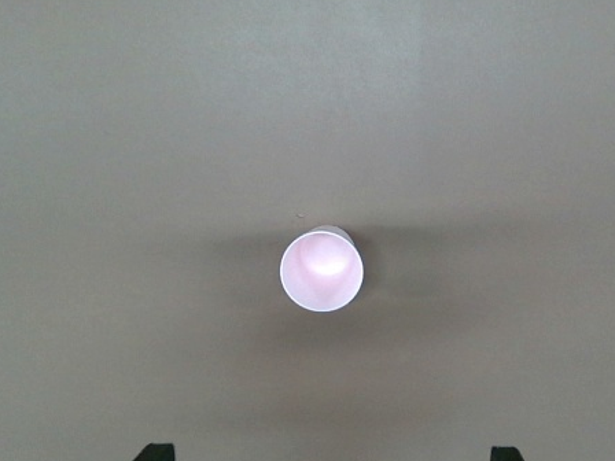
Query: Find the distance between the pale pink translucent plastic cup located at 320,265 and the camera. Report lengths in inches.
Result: 21.8 inches.
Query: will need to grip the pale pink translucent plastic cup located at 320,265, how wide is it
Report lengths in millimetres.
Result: 83 millimetres.
